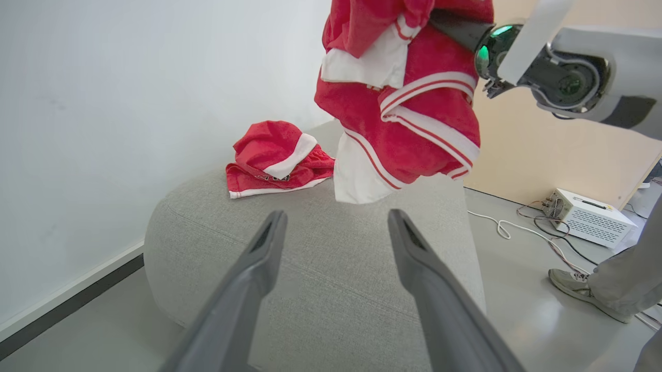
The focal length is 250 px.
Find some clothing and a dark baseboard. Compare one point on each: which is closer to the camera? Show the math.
Clothing: at (281, 164), depth ≈ 40.2 cm
Dark baseboard: at (70, 304), depth ≈ 50.5 cm
Compare the depths: 40.2 < 50.5
Answer: clothing
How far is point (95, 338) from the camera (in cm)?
48.6
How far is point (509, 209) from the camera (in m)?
1.421
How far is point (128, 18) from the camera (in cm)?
44.4
